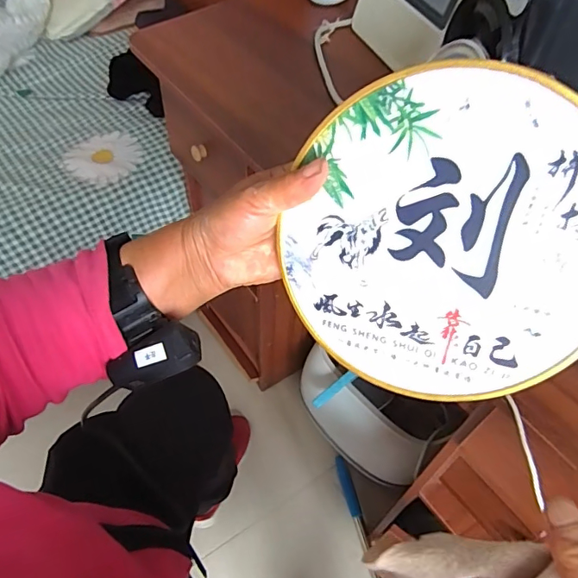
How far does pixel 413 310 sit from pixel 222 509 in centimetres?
82.8

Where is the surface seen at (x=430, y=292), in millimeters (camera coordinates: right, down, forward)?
(84, 4, 307)

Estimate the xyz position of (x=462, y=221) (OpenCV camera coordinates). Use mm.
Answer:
(95, -36, 289)

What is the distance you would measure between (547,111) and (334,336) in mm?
172

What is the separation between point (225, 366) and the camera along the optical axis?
1176 millimetres

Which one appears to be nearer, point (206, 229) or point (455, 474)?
point (206, 229)

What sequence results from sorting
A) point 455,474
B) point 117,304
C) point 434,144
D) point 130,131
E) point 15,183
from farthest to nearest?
point 130,131 → point 15,183 → point 455,474 → point 117,304 → point 434,144

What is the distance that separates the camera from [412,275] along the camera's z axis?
309 millimetres

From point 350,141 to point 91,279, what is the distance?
0.654 ft

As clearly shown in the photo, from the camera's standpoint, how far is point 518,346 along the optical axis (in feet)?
0.968

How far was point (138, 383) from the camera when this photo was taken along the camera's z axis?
35.5 centimetres

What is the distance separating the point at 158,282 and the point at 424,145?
0.647 ft

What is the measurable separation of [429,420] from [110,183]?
2.588 ft

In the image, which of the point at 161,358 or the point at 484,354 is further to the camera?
the point at 161,358

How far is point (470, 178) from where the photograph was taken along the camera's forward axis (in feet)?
0.923

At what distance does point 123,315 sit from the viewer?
34.5cm

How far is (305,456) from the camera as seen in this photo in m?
1.057

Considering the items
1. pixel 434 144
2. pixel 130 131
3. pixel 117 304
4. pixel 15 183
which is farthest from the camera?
pixel 130 131

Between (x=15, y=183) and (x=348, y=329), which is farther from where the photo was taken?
(x=15, y=183)

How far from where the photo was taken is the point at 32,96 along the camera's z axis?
3.612ft

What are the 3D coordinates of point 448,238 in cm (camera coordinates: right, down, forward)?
(9.0, -2.7, 29.4)

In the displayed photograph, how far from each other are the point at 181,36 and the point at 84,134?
385 millimetres

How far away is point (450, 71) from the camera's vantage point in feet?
0.893
